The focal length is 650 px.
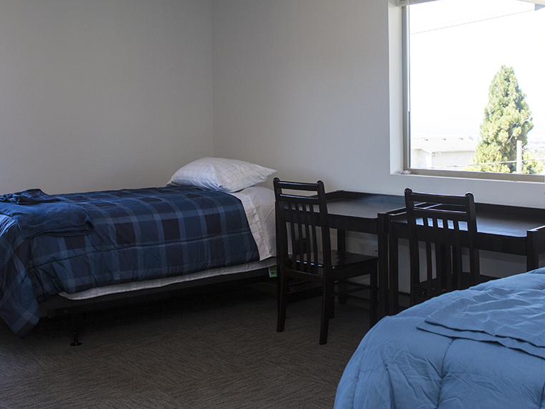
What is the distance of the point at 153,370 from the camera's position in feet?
10.2

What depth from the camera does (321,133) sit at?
4421 millimetres

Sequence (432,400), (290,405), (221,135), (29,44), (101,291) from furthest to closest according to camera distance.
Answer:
(221,135)
(29,44)
(101,291)
(290,405)
(432,400)

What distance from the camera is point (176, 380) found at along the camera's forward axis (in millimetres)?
2992

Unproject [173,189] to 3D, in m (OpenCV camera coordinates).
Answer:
(-0.66, -0.10, 4.36)

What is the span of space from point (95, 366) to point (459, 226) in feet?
6.10

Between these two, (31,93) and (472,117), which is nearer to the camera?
(472,117)

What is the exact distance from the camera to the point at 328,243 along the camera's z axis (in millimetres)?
3413

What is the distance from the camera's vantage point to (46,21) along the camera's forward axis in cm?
447

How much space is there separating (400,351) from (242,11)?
3.75m

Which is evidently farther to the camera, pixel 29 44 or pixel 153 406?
pixel 29 44

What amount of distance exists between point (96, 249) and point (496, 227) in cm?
206

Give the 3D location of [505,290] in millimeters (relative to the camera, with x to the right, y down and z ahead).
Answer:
(691, 257, 1904)

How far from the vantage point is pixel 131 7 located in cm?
482

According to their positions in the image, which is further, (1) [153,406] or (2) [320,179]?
(2) [320,179]

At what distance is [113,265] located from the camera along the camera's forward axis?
11.6 ft

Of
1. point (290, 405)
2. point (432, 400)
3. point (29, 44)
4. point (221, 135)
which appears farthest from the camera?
point (221, 135)

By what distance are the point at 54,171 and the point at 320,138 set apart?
186cm

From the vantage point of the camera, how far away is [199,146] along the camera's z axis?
524 cm

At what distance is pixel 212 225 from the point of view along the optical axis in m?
3.90

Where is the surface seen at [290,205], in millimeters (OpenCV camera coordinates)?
(101, 5, 3562)

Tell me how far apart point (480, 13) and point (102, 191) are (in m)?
2.77

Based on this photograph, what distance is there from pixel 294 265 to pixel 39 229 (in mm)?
1357
